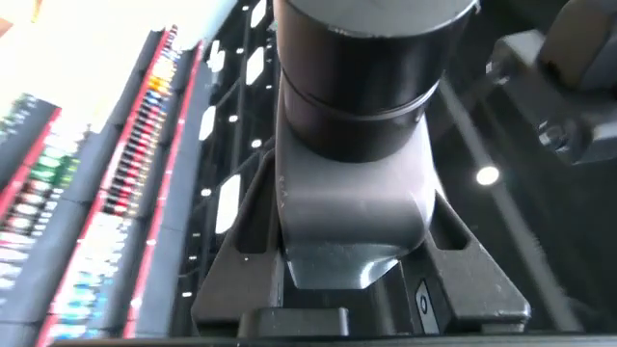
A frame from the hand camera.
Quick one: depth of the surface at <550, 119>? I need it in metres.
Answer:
0.186 m.
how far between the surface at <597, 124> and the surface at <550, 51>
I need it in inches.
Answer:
2.2 in.
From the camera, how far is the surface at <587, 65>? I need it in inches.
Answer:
6.5 in.
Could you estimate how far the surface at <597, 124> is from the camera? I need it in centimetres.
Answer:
15.8 cm.
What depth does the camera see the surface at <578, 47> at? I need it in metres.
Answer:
0.168 m.
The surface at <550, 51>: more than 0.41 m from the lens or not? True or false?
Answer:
False.
